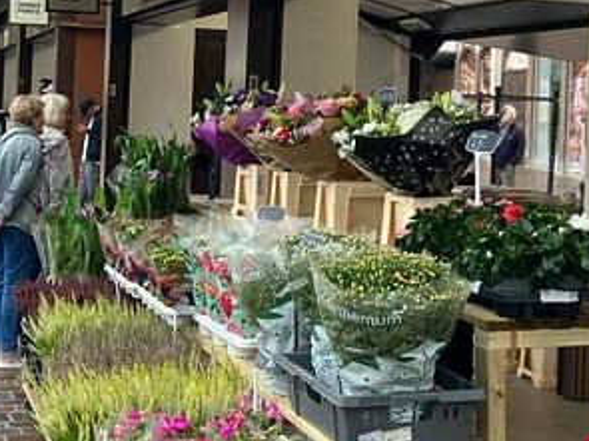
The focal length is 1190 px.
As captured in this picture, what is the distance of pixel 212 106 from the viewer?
647 cm

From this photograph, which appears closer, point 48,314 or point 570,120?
point 48,314

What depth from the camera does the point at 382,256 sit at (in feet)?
11.4

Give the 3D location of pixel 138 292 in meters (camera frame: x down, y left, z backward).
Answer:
(0.32, 0.69, -5.31)

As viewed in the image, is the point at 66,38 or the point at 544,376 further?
the point at 66,38

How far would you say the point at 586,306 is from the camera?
382 centimetres

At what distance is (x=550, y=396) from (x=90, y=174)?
796cm

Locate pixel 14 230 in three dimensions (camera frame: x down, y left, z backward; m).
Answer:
(0.06, 1.64, -6.87)

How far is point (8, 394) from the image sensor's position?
6.34 metres

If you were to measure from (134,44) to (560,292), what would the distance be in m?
10.8

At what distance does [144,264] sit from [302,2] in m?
3.35

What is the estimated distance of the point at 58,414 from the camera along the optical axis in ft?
13.8

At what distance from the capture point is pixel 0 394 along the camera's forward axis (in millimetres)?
6328

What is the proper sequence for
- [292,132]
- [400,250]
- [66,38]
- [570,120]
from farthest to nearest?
[66,38], [570,120], [292,132], [400,250]

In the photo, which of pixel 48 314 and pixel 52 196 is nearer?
pixel 48 314

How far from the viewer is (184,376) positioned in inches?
175

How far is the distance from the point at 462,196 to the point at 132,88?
31.7 ft

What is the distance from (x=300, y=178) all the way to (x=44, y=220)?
189cm

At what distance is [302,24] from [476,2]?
4.19 m

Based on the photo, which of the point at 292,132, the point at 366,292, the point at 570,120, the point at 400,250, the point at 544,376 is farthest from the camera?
the point at 570,120

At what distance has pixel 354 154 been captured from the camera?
4.95 meters

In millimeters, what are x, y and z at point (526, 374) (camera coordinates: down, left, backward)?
(845, -1256, -6890)

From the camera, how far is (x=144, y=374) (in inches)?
173
